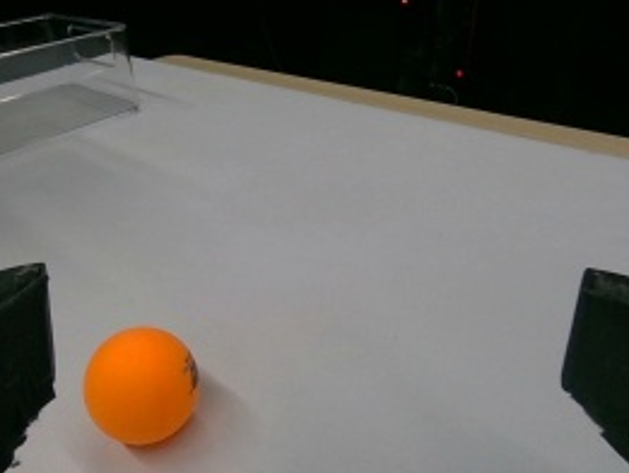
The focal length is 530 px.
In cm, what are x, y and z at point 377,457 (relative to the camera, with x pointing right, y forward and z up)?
(2.1, 18.1, -7.5)

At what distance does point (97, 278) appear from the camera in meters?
0.268

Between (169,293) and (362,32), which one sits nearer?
(169,293)

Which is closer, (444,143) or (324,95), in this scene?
(444,143)

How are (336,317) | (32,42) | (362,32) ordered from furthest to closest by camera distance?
(362,32) > (32,42) > (336,317)

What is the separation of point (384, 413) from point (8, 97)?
0.374 m

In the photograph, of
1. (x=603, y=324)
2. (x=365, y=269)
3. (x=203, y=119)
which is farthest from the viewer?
(x=203, y=119)

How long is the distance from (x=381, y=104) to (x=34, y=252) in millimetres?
359

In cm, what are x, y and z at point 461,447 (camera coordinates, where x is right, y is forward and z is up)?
(5.0, 18.4, -7.2)

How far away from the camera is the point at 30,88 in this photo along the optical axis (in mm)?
401

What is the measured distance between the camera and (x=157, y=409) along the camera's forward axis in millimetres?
164

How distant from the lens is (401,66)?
162.0 cm

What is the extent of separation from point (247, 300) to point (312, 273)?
3.8 centimetres

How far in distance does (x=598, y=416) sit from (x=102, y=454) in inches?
6.23

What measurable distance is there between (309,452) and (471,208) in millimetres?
193

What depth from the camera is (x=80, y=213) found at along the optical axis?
1.071 feet

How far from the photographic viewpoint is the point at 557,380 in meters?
0.210

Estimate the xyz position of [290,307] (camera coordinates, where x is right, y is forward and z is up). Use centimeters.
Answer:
(-1.2, 24.7, -3.4)

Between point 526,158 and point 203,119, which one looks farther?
point 203,119

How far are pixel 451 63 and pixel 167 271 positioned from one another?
63.41 inches

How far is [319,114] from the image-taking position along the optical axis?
1.539ft

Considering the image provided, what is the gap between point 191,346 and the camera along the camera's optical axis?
225 mm

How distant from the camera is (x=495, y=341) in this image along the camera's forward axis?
229mm
